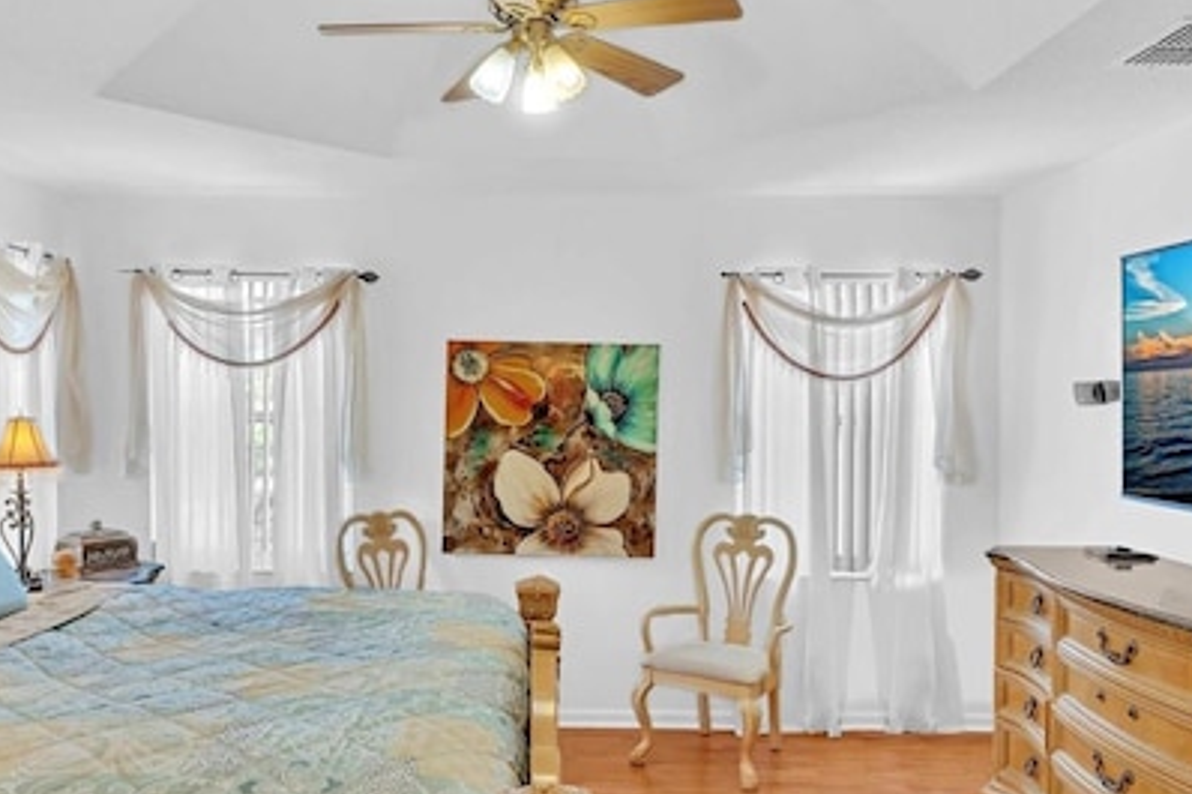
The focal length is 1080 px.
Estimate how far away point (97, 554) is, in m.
4.70
